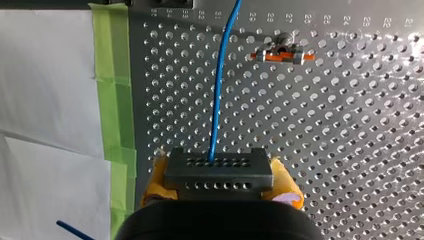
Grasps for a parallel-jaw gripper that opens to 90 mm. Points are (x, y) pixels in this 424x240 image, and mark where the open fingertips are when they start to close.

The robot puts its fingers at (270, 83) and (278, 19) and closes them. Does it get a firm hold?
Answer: Yes

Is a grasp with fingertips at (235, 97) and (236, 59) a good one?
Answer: No

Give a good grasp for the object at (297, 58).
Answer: [[283, 73], [287, 32]]

